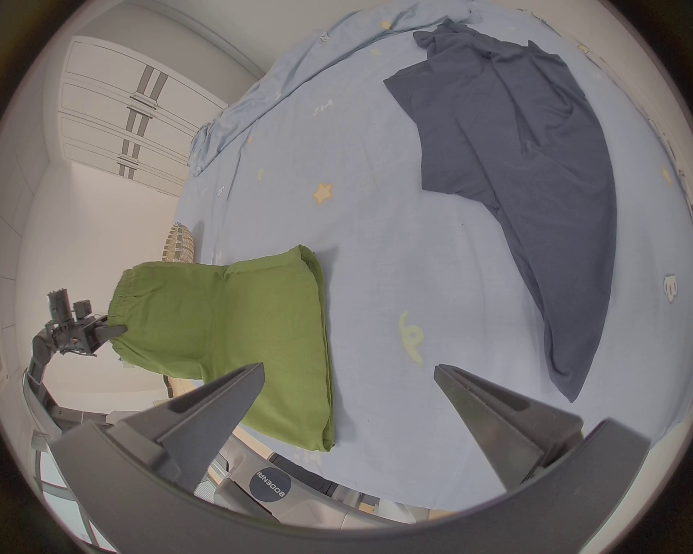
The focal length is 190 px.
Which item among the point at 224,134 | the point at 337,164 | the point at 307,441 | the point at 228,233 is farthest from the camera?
the point at 224,134

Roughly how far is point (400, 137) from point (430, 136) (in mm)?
44

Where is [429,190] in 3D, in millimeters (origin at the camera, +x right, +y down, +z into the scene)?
(92, -95, 183)

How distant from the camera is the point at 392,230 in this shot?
0.201 meters

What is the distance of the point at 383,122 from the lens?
0.755ft

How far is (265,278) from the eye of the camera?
11.10 inches

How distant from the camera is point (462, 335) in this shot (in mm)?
150

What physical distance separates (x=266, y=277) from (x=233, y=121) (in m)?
0.747

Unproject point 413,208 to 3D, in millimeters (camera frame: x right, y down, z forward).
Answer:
(75, -76, 192)

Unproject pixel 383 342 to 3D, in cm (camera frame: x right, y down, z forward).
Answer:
(4.0, 6.9, 18.7)

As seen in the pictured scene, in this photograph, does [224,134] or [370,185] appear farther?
[224,134]

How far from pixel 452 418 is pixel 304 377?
0.589 ft

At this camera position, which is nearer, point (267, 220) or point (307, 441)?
point (307, 441)

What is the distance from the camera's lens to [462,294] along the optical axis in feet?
0.512

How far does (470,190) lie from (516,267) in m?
0.085

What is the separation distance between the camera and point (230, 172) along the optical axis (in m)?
0.481

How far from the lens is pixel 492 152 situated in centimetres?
13.9

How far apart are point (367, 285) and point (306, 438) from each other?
216 mm

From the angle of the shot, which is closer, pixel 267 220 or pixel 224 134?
pixel 267 220

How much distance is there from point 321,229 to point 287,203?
10.2 cm

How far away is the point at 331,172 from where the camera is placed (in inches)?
10.33

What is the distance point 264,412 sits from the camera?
235mm

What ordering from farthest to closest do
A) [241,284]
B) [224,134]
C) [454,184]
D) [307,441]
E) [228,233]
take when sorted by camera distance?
[224,134]
[228,233]
[241,284]
[307,441]
[454,184]
